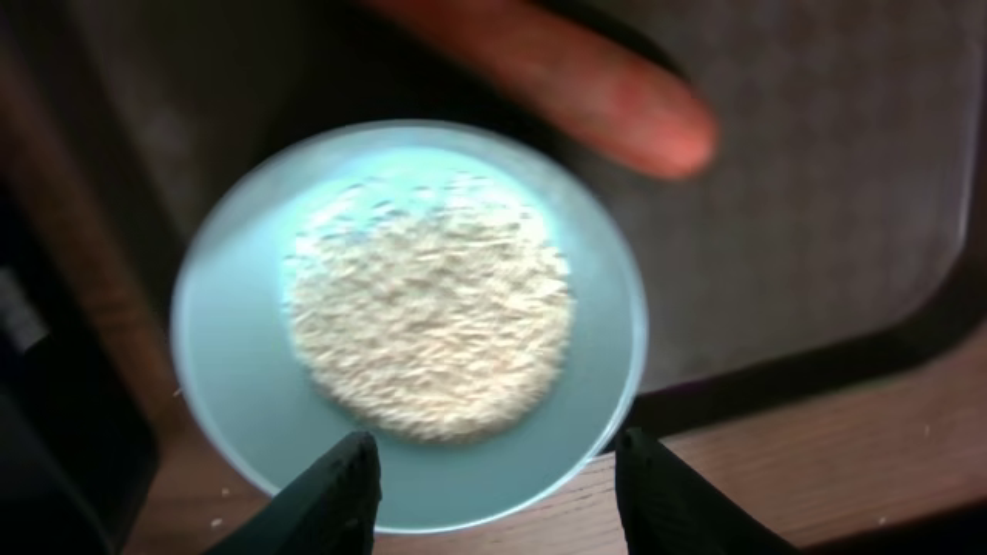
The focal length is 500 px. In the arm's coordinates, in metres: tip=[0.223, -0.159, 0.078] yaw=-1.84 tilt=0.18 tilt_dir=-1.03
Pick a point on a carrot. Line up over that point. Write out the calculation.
Carrot: at (608, 97)
Going straight down, the gripper lands at: (468, 314)
Offset right in the image: about 0.037 m
Offset up in the image: about 0.065 m
Image right, in the arm's axes = (cos(yaw), sin(yaw)) = (cos(-1.84), sin(-1.84)) = (-0.266, -0.964)
Image up, in the arm's axes = (-sin(yaw), cos(yaw)) = (0.964, -0.266)
Move = offset right * image right + offset up * image up = 0.037 * (-0.266, -0.964) + 0.065 * (0.964, -0.266) = (0.053, -0.053) m
Goal = tip + move = (0.223, -0.159) + (0.053, -0.053) = (0.276, -0.212) m
Distance to move = sqrt(0.053^2 + (-0.053)^2) = 0.075 m
Lined up to begin with (within 0.02 m)? 0.075 >= 0.02, so no
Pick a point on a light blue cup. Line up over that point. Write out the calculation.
Light blue cup: at (454, 486)
Going straight down, the gripper lands at: (468, 314)
Offset right in the image: about -0.006 m
Offset up in the image: about -0.050 m
Image right, in the arm's axes = (cos(yaw), sin(yaw)) = (cos(-1.84), sin(-1.84)) = (-0.266, -0.964)
Image up, in the arm's axes = (-sin(yaw), cos(yaw)) = (0.964, -0.266)
Move = offset right * image right + offset up * image up = -0.006 * (-0.266, -0.964) + (-0.050) * (0.964, -0.266) = (-0.047, 0.019) m
Goal = tip + move = (0.223, -0.159) + (-0.047, 0.019) = (0.176, -0.140) m
Distance to move = sqrt((-0.047)^2 + 0.019^2) = 0.051 m
Lined up to begin with (within 0.02 m)? 0.051 >= 0.02, so no
